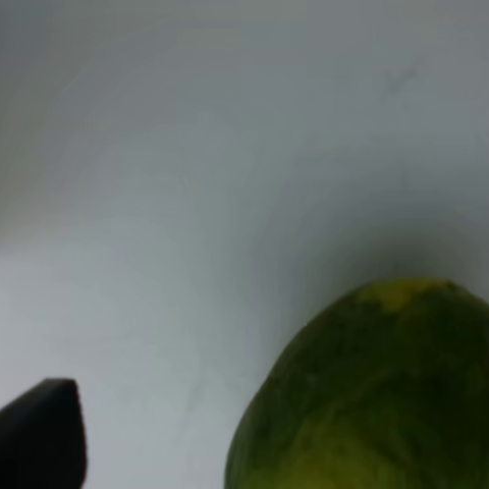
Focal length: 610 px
> Estimate the distance between the fingertips and the green fruit at (393, 392). Answer in centimeters.
2.0
